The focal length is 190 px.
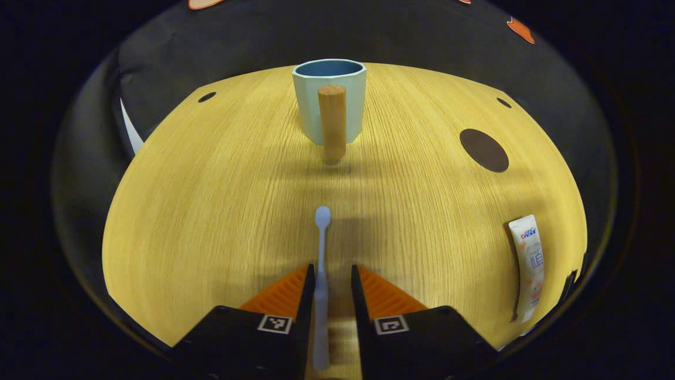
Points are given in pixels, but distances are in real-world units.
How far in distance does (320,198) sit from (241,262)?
10.6cm

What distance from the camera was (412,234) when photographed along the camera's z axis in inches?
6.24

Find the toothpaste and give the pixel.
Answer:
[529, 267]

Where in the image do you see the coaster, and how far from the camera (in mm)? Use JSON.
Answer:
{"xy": [484, 150], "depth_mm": 211}

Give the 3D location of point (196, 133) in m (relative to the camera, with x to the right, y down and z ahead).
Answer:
(-0.262, -0.120, 0.260)

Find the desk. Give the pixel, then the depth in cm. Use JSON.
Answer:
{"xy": [205, 208], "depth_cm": 17.7}

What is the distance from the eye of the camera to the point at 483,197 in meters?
0.173

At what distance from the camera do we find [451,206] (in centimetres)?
17.1

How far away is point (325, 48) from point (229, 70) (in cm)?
29.6

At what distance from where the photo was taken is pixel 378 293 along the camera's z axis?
101 millimetres

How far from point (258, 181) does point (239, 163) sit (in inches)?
1.86

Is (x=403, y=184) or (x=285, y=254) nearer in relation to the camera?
(x=285, y=254)

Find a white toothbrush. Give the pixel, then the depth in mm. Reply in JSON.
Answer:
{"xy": [321, 267], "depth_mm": 144}

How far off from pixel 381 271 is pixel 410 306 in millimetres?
61

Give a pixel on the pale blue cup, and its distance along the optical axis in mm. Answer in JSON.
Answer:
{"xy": [329, 99], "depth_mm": 129}

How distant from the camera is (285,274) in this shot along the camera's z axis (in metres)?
0.142

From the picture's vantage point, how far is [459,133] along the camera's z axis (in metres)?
0.230

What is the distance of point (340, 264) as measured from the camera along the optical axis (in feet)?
0.484

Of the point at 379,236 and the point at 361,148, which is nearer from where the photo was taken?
the point at 379,236

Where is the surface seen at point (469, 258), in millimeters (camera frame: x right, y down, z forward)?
(132, 77, 139)

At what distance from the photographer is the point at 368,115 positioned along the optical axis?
0.825 ft

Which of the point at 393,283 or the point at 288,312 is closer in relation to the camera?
the point at 288,312
